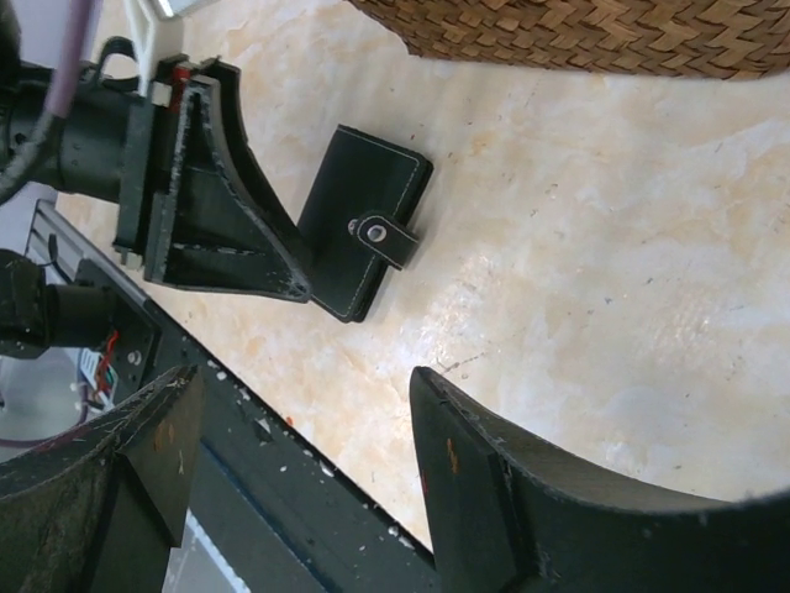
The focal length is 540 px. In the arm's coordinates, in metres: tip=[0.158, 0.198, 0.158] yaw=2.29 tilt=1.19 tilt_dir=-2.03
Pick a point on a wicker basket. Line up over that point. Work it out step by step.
Wicker basket: pixel (667, 37)
Where the gripper would land: (526, 379)
Error right in the picture ≈ 0.079 m
Error up in the picture ≈ 0.120 m
Picture right, in the arm's axes = (cos(yaw), sin(yaw)) = (cos(2.29), sin(2.29)) = (-0.659, 0.752)
Picture up, in the arm's axes = (-sin(yaw), cos(yaw)) = (-0.752, -0.659)
Move = error right × picture right + error up × picture up = 0.079 × (-0.659, 0.752) + 0.120 × (-0.752, -0.659) = (-0.142, -0.020) m
Target = tip + move = (0.158, 0.198) + (-0.142, -0.020) = (0.016, 0.178) m
Length of the move = √((-0.142)² + (-0.020)²) = 0.143 m
Lined up to begin with (within 0.02 m)? 0.143 ≥ 0.02, so no
